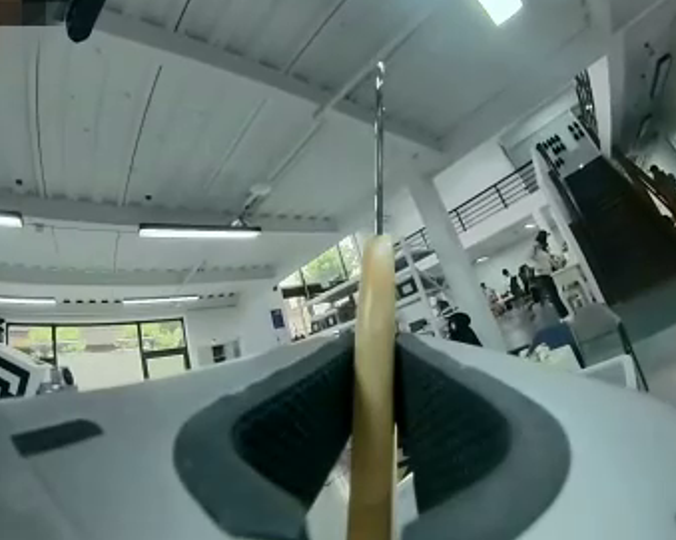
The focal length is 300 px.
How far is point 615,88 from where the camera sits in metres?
2.16

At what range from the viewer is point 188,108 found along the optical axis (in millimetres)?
1758

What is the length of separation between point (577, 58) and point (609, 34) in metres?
0.37

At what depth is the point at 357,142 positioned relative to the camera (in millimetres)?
2621

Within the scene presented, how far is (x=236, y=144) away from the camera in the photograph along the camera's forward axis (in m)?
2.24

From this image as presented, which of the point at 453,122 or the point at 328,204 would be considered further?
the point at 328,204

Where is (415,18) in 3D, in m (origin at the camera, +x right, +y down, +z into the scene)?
(0.446, -1.505, 1.374)

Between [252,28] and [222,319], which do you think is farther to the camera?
[222,319]

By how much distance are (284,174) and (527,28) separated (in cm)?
254.3

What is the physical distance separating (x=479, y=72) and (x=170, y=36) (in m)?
2.31

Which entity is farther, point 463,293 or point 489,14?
point 463,293

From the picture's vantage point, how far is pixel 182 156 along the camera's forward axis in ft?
7.27

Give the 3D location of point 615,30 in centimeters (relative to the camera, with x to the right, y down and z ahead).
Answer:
(234.6, -189.1, 137.0)

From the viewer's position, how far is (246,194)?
9.923 feet

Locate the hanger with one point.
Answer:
(369, 453)

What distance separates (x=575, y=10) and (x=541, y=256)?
3615 mm

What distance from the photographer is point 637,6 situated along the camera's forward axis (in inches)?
45.25

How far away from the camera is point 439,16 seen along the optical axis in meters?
1.41
